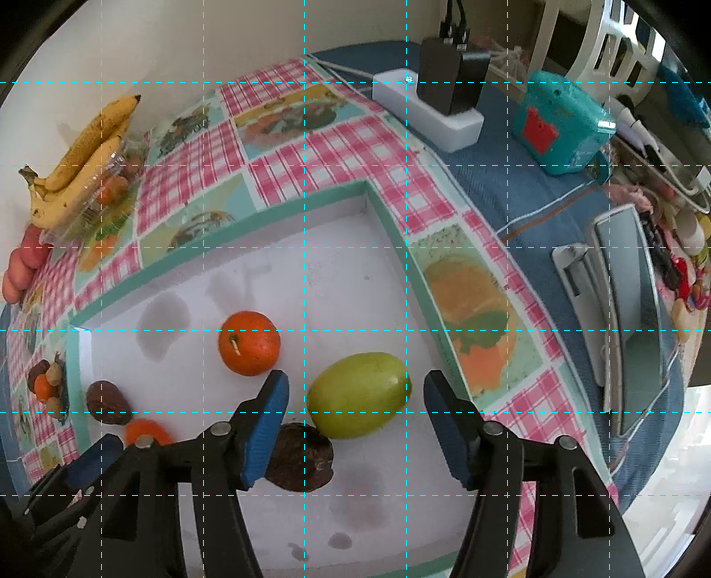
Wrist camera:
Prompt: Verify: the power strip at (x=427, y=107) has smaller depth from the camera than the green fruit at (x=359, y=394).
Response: No

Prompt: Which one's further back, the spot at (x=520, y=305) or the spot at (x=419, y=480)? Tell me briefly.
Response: The spot at (x=520, y=305), I'd say.

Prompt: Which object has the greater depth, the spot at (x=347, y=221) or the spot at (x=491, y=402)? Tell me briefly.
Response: The spot at (x=347, y=221) is the farther one.

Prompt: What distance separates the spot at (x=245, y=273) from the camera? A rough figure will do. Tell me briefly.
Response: 0.18m or so.

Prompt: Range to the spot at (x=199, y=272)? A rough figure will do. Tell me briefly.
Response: About 0.18m.

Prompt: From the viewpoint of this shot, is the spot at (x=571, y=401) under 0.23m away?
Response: Yes

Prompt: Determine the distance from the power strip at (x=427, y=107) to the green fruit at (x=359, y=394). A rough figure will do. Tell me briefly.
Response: About 0.23m.

